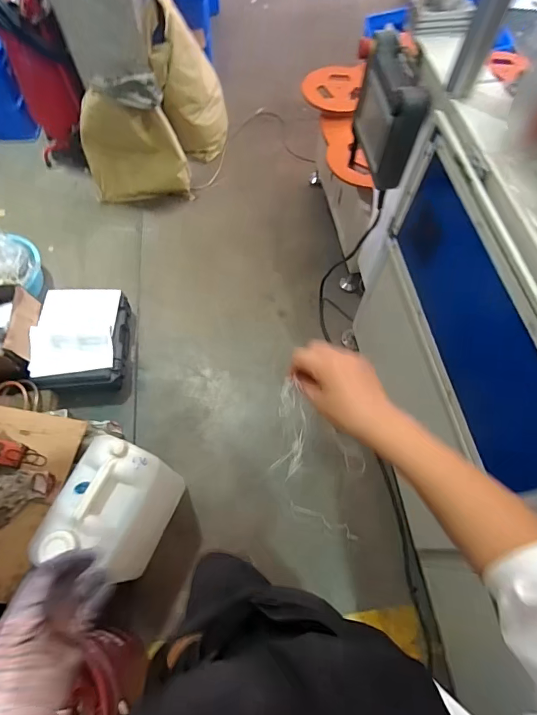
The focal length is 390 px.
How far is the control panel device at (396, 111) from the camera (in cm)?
92.6
